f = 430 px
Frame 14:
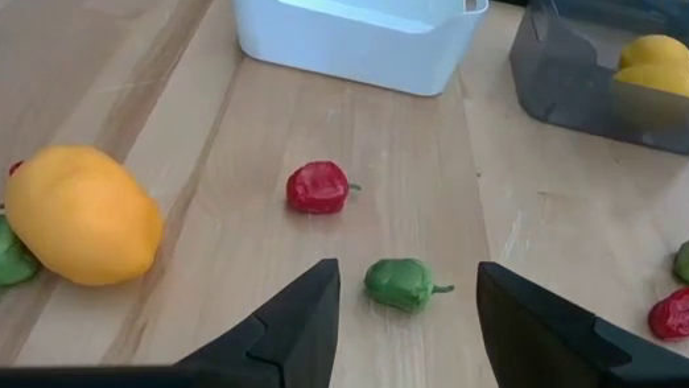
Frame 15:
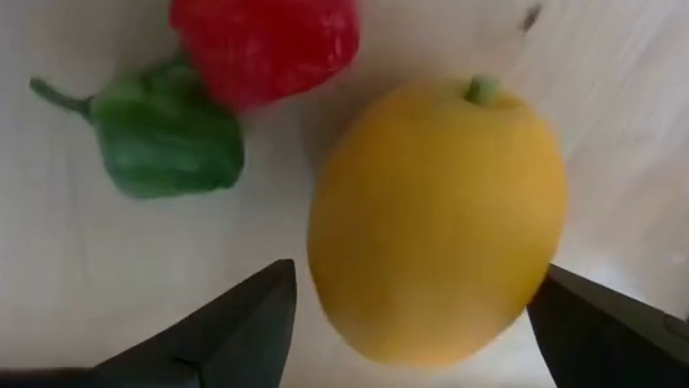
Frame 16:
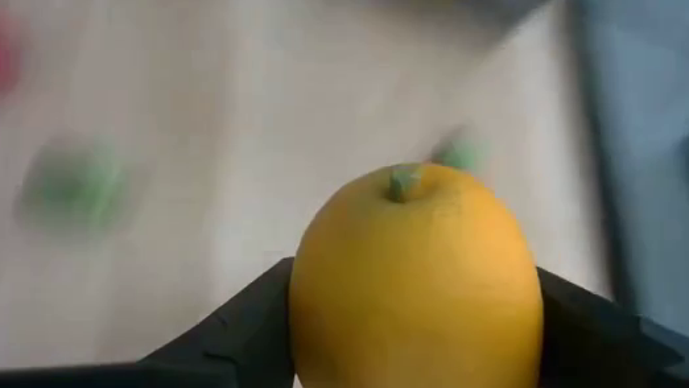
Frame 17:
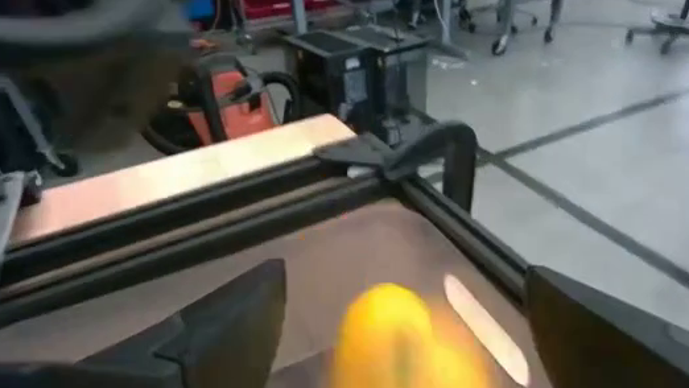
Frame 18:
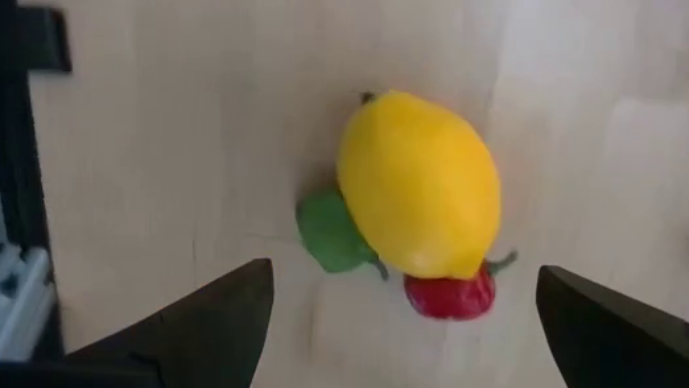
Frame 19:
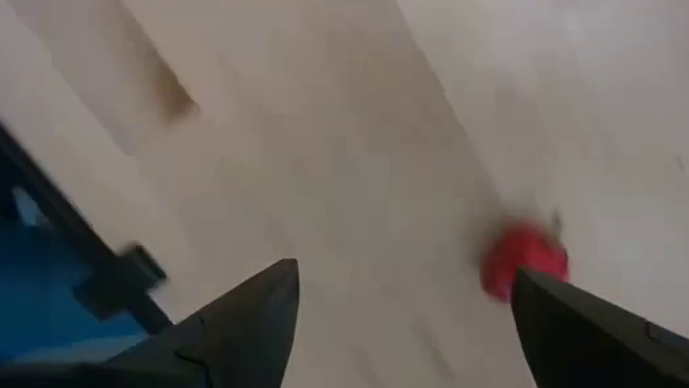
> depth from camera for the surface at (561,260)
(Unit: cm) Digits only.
16.4
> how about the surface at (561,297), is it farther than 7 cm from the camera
yes
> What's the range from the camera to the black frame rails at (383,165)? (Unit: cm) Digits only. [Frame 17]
35.9
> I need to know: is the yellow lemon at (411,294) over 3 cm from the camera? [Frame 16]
yes
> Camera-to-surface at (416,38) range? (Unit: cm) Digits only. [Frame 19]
16.4
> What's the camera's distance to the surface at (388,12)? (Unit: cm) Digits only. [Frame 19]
16.2
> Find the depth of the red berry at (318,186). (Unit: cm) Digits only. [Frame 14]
26.0
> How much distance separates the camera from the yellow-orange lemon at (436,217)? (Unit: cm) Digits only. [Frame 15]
7.5
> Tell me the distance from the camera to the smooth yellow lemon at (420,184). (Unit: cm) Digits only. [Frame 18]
12.9
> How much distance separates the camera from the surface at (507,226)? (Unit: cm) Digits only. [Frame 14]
28.8
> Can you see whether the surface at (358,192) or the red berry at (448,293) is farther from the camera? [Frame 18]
red berry at (448,293)
